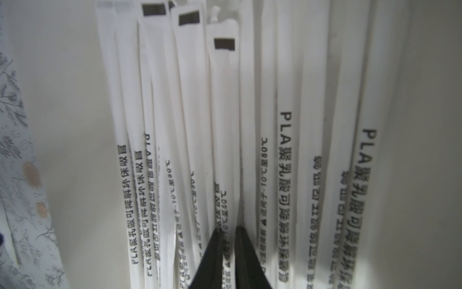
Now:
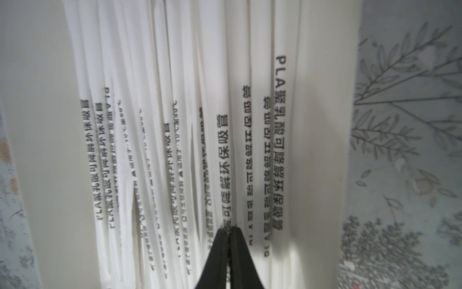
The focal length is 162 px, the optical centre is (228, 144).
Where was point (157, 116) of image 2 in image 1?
[210, 178]
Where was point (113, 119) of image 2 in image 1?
[153, 167]
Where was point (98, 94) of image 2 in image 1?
[138, 142]
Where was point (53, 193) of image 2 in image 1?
[90, 243]
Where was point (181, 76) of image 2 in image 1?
[238, 135]
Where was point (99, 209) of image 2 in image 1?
[134, 254]
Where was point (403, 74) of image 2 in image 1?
out of view
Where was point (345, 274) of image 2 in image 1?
out of view
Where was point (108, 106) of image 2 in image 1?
[148, 154]
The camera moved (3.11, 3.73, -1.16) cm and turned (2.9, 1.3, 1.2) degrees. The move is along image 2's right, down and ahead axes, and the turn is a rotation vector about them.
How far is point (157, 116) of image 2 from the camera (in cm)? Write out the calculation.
In image 1: (210, 178)
Lens distortion: small
Corrected for the turn = (210, 178) rotated by (-2.9, -1.3, -1.2) degrees = (207, 187)
Disparity in y = 187 − 116 = 71 px
Pixels from centre = 187 − 144 = 43 px
Depth = (focal length × move down − pixels from centre × move ahead) ÷ disparity = (162 × 3.73 − 43 × (-1.16)) ÷ 71 = (604.26 − (-49.88)) ÷ 71 = 654.14 ÷ 71 = 9.2 cm
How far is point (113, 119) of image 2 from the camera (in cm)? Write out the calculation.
In image 1: (153, 167)
Lens distortion: small
Corrected for the turn = (153, 167) rotated by (-2.9, -1.3, -1.2) degrees = (148, 177)
Disparity in y = 177 − 119 = 58 px
Pixels from centre = 177 − 144 = 33 px
Depth = (focal length × move down − pixels from centre × move ahead) ÷ disparity = (162 × 3.73 − 33 × (-1.16)) ÷ 58 = (604.26 − (-38.28)) ÷ 58 = 642.54 ÷ 58 = 11.1 cm
